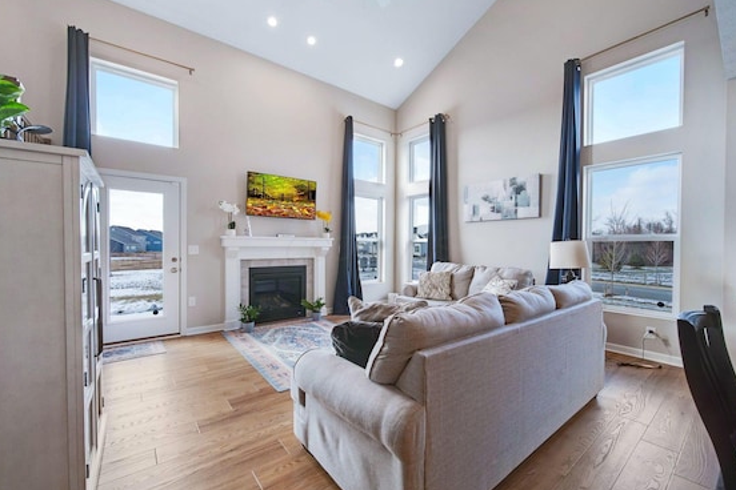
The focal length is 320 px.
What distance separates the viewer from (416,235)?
612 cm

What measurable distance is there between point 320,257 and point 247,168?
1.76 metres

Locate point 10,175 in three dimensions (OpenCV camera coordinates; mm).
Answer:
(-1398, -273, 1269)

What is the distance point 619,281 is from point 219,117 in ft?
18.0

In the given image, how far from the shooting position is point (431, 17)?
15.8 ft

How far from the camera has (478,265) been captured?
499cm

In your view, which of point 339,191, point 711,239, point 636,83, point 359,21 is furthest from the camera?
point 339,191

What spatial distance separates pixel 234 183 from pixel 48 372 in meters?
3.58

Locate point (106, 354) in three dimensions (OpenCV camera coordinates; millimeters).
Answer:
(-2778, 1167, 3423)

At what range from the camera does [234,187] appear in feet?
15.0

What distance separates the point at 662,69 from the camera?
3.50 metres

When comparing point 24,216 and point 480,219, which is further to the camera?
point 480,219

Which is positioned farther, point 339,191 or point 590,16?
point 339,191

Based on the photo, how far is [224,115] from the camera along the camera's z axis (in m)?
4.50

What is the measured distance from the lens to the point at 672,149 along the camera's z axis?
3.33 metres

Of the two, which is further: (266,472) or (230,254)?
(230,254)

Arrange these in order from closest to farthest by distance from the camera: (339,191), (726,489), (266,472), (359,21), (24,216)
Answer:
(726,489) → (24,216) → (266,472) → (359,21) → (339,191)

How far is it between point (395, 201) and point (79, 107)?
4713 millimetres

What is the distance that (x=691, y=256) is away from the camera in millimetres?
3226

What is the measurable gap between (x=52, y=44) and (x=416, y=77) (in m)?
4.89

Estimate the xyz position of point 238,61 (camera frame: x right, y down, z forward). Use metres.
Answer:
(-1.84, -2.59, 4.60)

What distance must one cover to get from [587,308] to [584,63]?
3.35 m

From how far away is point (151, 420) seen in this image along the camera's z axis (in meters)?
2.24
